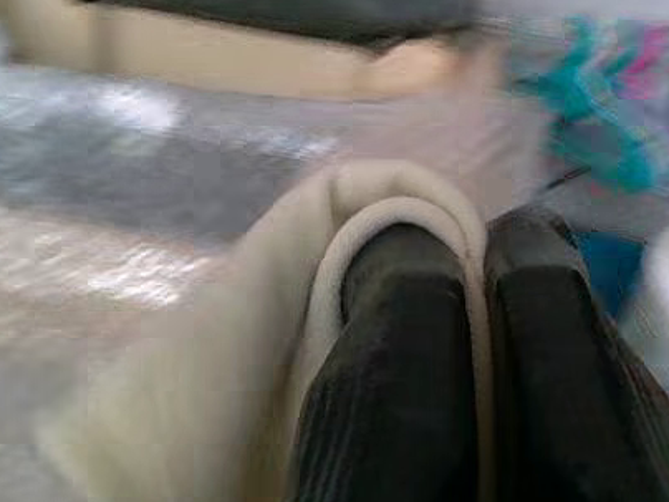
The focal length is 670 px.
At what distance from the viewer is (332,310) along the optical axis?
9.0 cm

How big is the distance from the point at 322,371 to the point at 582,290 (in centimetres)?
2.9

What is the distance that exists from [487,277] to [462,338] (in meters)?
0.015

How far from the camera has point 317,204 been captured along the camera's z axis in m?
0.098

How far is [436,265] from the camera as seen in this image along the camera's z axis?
0.077m

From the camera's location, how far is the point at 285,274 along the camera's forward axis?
0.314ft

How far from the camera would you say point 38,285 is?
0.941ft

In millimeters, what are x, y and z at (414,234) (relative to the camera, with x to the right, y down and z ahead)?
(10, -2, 86)

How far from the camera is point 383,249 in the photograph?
8.5 cm

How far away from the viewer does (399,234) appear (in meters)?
0.087

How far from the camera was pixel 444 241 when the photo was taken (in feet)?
0.277

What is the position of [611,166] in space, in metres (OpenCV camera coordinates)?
(0.273, -0.083, 0.630)

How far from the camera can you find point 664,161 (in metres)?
0.605

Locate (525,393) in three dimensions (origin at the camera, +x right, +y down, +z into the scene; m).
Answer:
(0.018, 0.013, 0.062)
